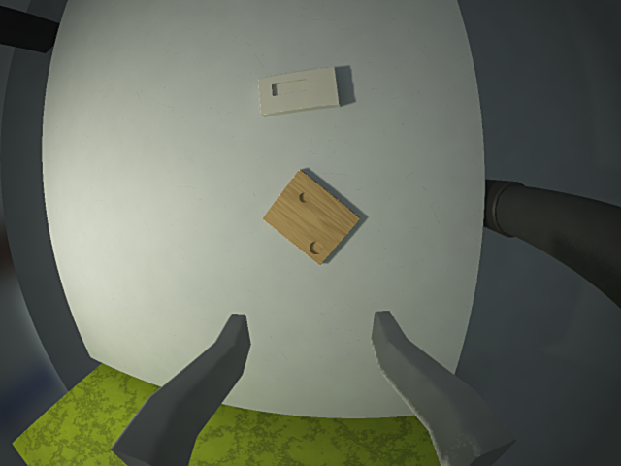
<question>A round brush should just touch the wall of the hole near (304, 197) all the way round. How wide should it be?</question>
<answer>About 0.6 inches</answer>
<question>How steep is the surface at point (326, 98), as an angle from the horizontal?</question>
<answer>About 0 deg</answer>
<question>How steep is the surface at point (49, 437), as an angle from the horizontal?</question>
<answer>About 90 deg</answer>
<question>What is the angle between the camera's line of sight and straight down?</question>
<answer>About 15 deg</answer>
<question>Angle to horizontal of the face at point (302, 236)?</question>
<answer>About 0 deg</answer>
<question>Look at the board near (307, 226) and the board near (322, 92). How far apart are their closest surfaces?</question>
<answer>About 3.4 inches</answer>
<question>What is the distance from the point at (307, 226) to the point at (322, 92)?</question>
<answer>About 7.7 inches</answer>
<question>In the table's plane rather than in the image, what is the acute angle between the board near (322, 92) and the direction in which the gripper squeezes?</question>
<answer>About 5 deg</answer>
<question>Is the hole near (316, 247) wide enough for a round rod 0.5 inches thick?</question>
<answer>Yes</answer>
